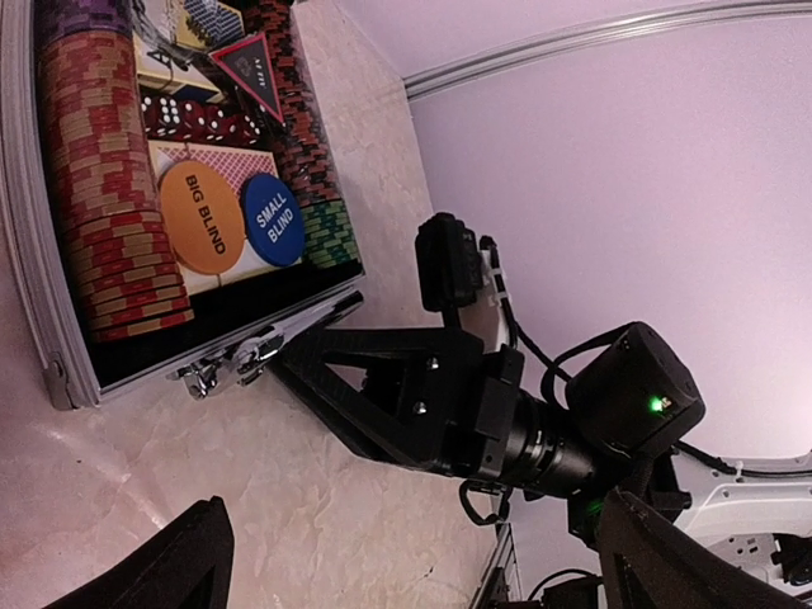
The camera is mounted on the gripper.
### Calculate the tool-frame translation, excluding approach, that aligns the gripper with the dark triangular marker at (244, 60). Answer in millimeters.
84 mm left; 114 mm up.

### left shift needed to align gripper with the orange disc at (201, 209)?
Yes.

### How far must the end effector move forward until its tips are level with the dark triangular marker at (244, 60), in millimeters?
170 mm.

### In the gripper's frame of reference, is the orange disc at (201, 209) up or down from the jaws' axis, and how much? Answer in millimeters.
49 mm up.

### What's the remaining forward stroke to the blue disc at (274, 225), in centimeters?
14.4 cm.

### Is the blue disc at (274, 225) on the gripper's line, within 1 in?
No.

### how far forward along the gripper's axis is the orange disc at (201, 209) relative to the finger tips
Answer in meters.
0.102 m.

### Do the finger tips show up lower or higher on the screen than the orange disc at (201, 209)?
Lower.

